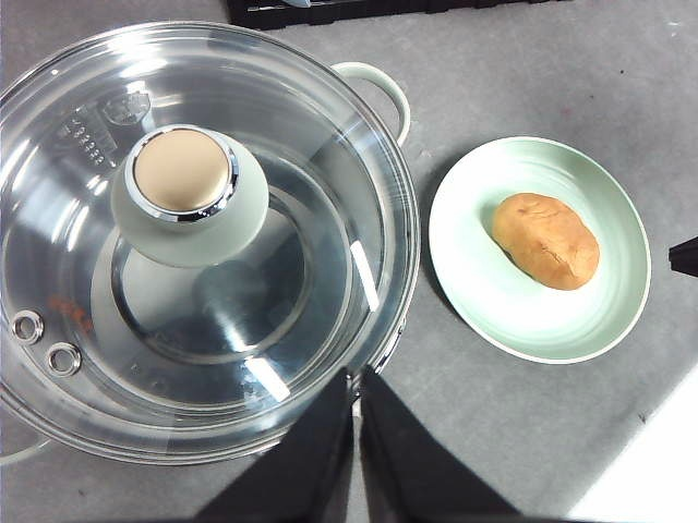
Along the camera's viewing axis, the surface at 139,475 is 35.1 cm out.
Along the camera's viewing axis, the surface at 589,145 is 49.8 cm out.
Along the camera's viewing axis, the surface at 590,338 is 43.6 cm out.
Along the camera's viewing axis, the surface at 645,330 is 45.2 cm out.
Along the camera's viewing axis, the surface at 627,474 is 41.0 cm out.
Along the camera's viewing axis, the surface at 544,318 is 43.8 cm out.
